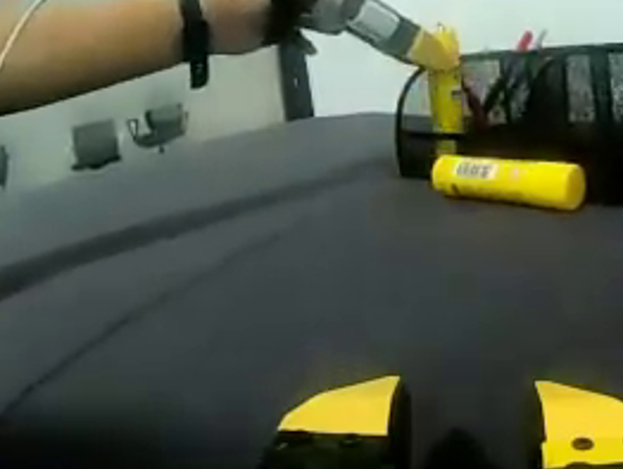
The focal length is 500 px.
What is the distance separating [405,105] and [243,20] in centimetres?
16.9

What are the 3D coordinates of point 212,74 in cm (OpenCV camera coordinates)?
(-22.3, -32.3, 102.6)

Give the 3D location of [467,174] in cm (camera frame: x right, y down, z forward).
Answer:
(10.6, -4.0, 32.9)

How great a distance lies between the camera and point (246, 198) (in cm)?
46.0

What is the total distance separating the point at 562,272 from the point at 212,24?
292 millimetres

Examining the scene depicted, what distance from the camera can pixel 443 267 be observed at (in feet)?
0.82

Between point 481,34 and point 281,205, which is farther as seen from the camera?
point 481,34

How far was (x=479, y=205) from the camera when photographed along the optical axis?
32.8 centimetres

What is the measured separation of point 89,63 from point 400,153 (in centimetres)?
27.2

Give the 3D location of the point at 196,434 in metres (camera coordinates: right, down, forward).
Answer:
(-0.044, 0.069, 0.164)

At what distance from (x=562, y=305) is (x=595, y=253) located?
2.14 inches

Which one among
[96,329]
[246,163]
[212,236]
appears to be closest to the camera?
[96,329]

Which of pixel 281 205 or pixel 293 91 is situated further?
pixel 293 91

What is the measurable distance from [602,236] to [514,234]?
5.1cm

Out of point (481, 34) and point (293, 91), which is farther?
point (293, 91)

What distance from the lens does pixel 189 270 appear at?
314mm

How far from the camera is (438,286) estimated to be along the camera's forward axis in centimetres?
23.0

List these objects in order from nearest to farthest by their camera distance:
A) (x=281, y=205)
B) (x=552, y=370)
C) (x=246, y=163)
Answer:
(x=552, y=370) < (x=281, y=205) < (x=246, y=163)

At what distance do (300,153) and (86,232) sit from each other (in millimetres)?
296

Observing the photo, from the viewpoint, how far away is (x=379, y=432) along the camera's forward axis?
0.09 metres

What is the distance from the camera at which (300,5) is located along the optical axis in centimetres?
35.5

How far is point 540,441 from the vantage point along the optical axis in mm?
88

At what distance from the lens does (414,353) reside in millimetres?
184
